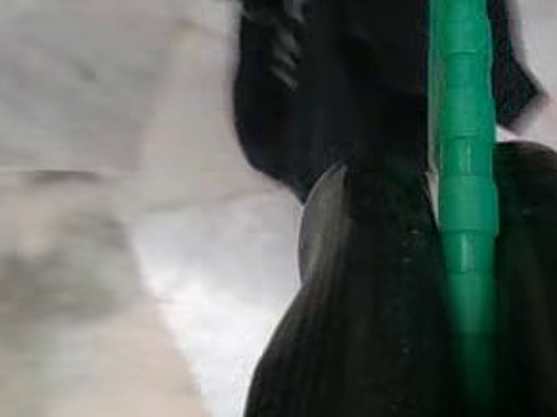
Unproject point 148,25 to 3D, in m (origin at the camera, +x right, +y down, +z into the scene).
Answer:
(-0.146, -0.208, 0.902)

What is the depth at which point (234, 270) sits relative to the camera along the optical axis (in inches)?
32.27

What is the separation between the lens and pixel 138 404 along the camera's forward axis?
2.600 ft

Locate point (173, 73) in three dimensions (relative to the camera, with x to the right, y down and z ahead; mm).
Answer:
(-115, -151, 885)

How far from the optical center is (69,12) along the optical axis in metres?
0.915

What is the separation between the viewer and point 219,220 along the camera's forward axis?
2.742ft

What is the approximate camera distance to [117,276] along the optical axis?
832 millimetres

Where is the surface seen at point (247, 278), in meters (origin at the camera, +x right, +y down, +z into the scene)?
(-0.028, 0.070, 0.815)

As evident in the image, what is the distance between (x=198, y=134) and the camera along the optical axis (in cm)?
86.5

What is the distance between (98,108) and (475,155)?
2.771 ft

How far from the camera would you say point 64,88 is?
895 millimetres

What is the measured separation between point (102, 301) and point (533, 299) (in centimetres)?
79.3

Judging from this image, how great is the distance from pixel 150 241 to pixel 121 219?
0.134 feet

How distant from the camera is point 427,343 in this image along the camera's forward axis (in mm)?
62

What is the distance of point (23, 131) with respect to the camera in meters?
0.889
